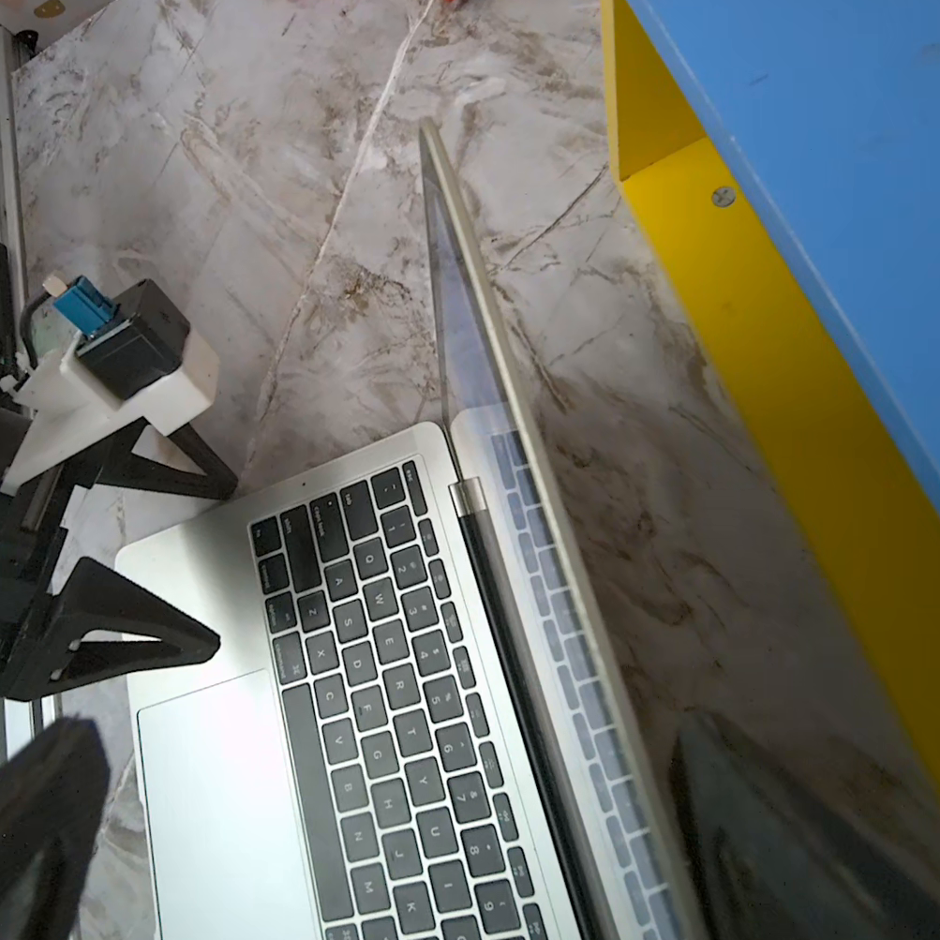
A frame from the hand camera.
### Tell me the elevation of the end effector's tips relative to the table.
I'd estimate 21.4 cm.

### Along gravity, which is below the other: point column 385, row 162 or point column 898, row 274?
It's point column 385, row 162.

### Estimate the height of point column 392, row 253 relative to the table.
Its height is 0.0 cm.

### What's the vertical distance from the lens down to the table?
It's 31.3 cm up.

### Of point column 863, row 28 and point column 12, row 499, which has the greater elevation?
It's point column 863, row 28.

